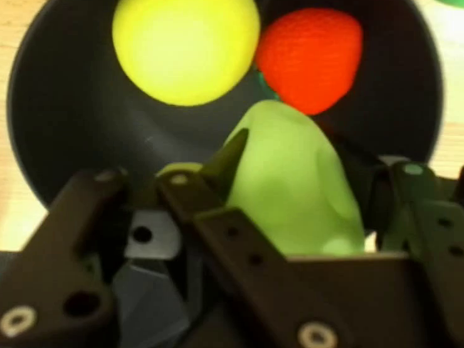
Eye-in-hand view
Tell me the distance from the camera to the light green pepper seen at <291, 186>.
Approximately 12.2 cm
What's the distance to the yellow round fruit seen at <186, 30> from the camera position?
Approximately 16.6 cm
Q: distance between the light green pepper seen at <291, 186> and the small red fruit seen at <311, 61>?
Approximately 8.4 cm
What would you say the width of the small red fruit seen at <311, 61> is?
Approximately 4.4 cm
